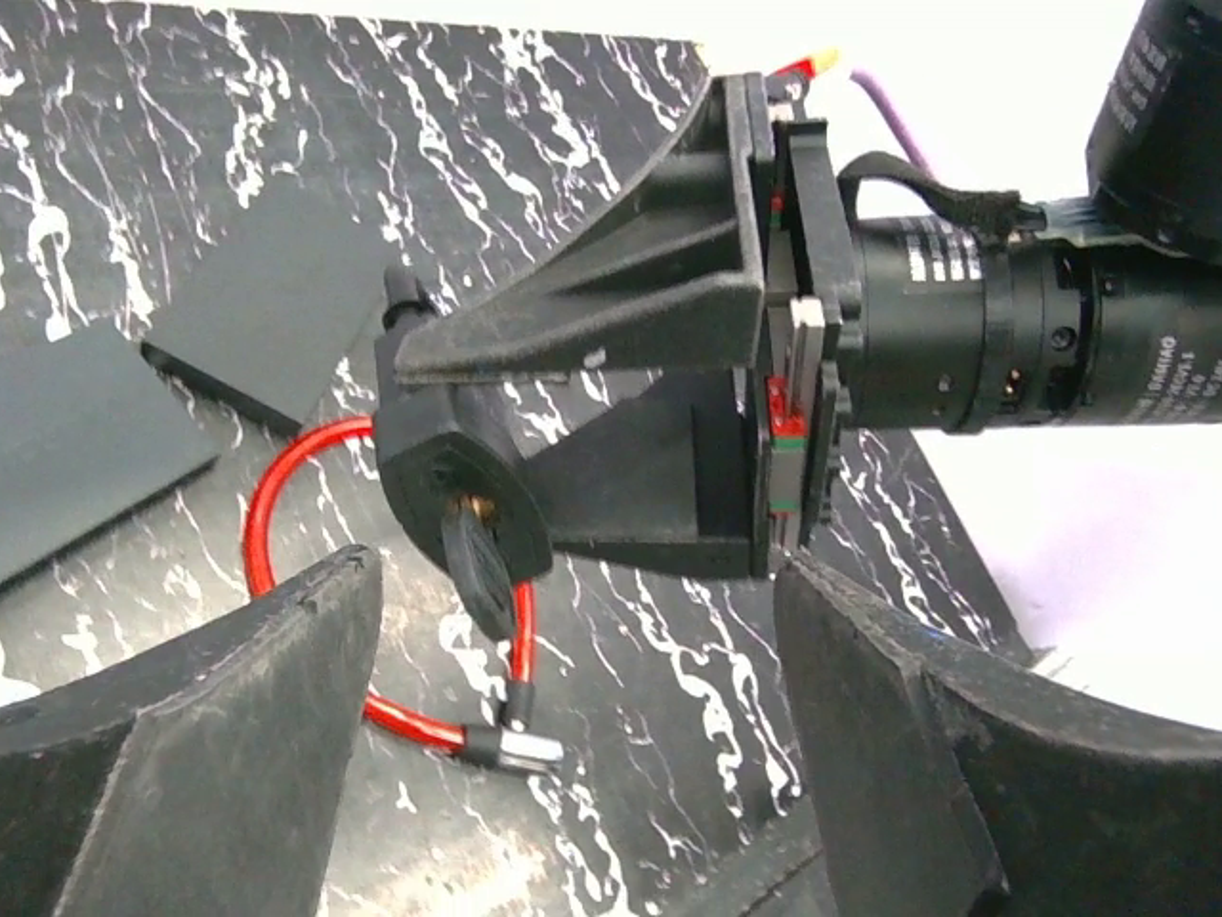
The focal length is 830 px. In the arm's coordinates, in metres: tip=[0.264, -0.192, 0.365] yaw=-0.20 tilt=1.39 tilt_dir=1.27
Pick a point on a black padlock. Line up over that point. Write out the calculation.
Black padlock: at (474, 562)
Spot straight below the gripper: (250, 781)
Gap right in the image ≈ -0.004 m
Gap up in the image ≈ 0.014 m
Image right, in the arm's axes = (cos(yaw), sin(yaw)) = (cos(-0.20), sin(-0.20)) = (0.980, -0.199)
Image up, in the arm's axes = (-sin(yaw), cos(yaw)) = (0.199, 0.980)
Move = gap right * image right + gap up * image up = -0.004 * (0.980, -0.199) + 0.014 * (0.199, 0.980) = (-0.001, 0.015) m
Goal = tip + move = (0.264, -0.192) + (-0.001, 0.015) = (0.263, -0.177) m
Distance to move = sqrt((-0.001)^2 + 0.015^2) = 0.015 m
Lined up before the move (within 0.02 m)? 0.015 < 0.02, so yes
